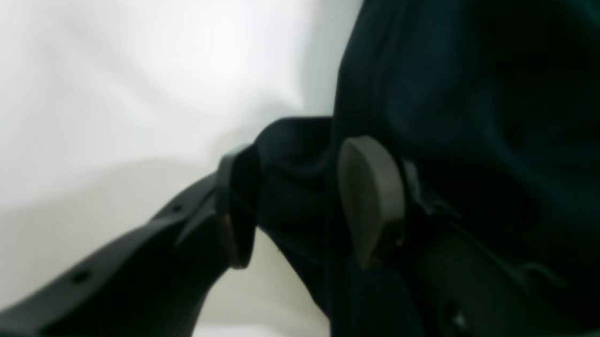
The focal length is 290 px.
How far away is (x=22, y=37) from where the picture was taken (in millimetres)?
168

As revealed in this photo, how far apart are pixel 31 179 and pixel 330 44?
0.187 m

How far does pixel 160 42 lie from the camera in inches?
6.26

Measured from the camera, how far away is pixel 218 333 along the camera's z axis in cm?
17.0

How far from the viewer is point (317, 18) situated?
149mm

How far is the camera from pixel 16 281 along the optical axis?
0.182 m

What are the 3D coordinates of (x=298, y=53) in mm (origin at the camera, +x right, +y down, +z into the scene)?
(0, -59, 151)

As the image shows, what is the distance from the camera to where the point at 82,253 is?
0.175m

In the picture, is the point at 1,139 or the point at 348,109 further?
the point at 1,139

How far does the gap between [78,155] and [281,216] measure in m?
0.125

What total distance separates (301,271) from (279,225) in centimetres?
2.9

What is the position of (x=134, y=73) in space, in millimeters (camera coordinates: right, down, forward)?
(-89, -51, 162)

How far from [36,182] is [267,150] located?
14.4cm

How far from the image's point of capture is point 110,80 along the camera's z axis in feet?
0.538

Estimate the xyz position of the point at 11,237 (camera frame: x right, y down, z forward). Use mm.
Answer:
(-174, 42, 179)

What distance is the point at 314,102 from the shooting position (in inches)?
5.99

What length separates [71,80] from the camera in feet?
0.546

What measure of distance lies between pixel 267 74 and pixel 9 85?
14.8 centimetres

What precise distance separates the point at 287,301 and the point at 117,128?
136mm
